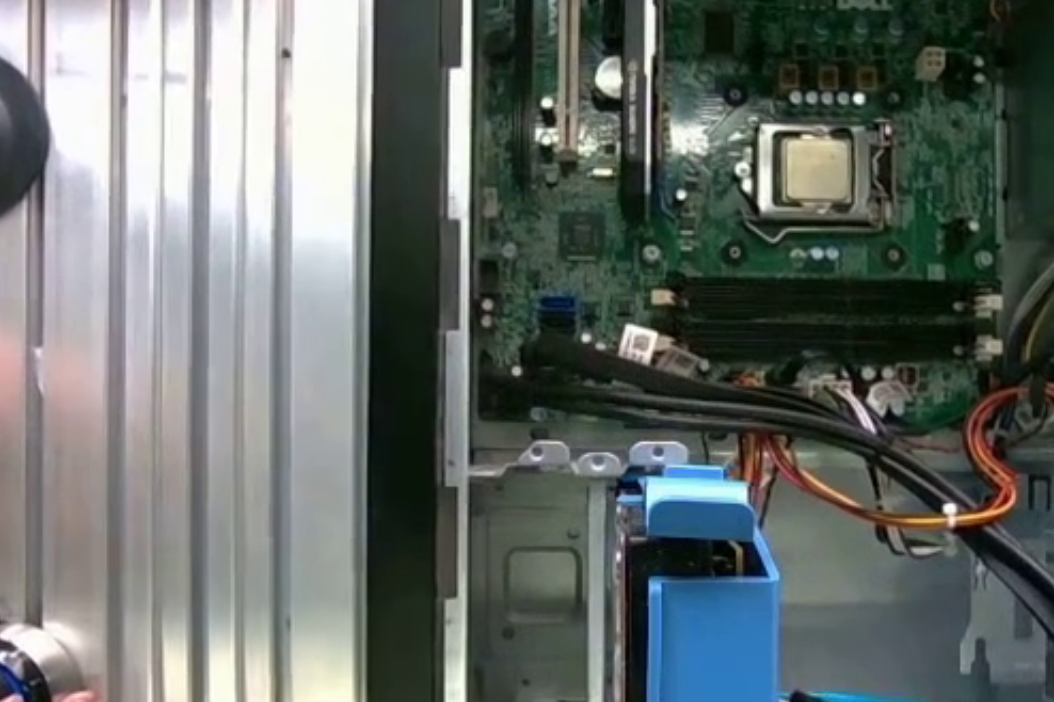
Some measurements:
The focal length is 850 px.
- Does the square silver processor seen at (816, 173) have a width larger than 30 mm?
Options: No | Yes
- Yes
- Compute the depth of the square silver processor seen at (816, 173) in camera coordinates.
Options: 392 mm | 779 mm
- 392 mm
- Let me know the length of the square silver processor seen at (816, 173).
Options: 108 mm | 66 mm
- 66 mm
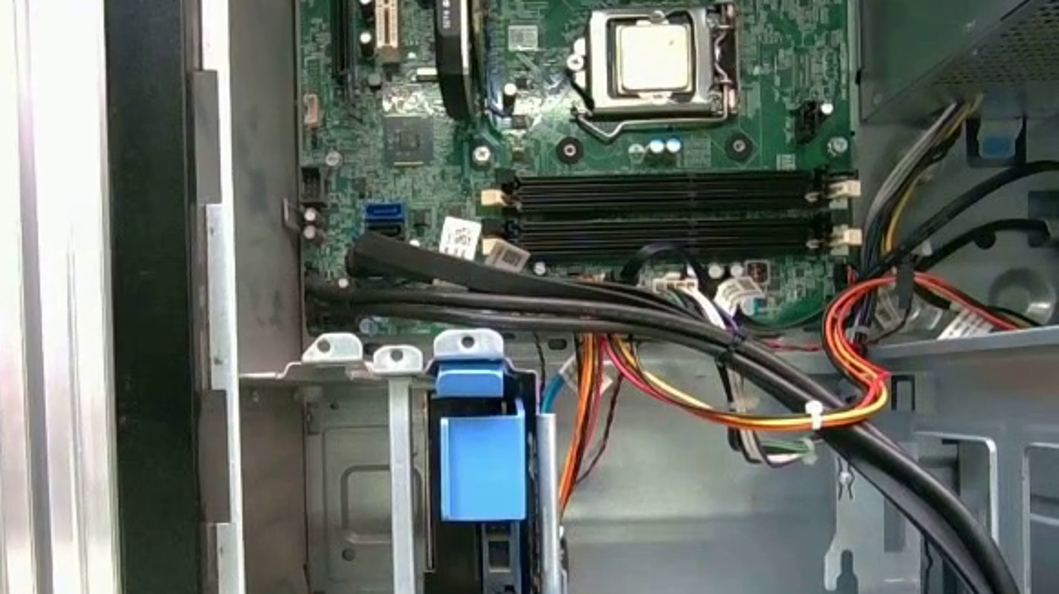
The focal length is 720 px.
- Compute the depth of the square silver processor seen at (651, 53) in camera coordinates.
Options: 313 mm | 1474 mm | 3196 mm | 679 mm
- 313 mm
